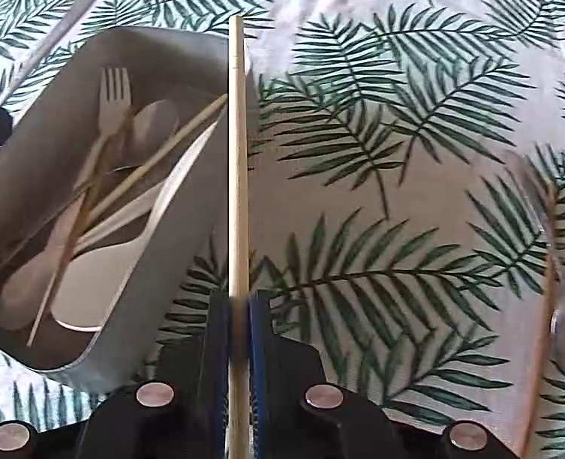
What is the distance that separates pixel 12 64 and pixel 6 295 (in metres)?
0.241

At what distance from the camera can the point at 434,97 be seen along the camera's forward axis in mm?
293

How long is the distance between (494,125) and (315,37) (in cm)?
14.8

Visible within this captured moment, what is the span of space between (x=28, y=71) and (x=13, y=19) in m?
0.116

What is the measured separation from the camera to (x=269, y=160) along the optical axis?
0.276 m

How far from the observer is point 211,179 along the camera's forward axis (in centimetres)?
23.4

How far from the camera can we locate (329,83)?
0.305m

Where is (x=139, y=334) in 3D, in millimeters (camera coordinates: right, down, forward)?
(-67, 51, 208)

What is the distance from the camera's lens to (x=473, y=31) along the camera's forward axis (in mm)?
324

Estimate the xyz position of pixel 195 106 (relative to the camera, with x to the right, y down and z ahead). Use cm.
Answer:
(-5.7, -8.2, 29.6)

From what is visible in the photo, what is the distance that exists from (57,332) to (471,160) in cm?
26.0

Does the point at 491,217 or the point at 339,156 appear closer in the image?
the point at 491,217

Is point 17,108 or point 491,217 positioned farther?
point 17,108

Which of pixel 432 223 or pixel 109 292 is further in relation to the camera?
pixel 432 223

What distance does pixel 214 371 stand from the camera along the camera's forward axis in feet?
0.299

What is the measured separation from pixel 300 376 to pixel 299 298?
14.2 cm

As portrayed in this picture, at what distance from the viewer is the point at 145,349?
219 millimetres

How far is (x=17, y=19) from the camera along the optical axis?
392 millimetres

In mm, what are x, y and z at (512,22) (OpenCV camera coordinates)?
(200, -170, 331)

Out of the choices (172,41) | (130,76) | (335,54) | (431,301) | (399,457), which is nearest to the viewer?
(399,457)

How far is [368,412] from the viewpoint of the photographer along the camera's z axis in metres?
0.080

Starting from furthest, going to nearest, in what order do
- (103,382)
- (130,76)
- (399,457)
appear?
(130,76) > (103,382) > (399,457)

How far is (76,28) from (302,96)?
23.4 centimetres
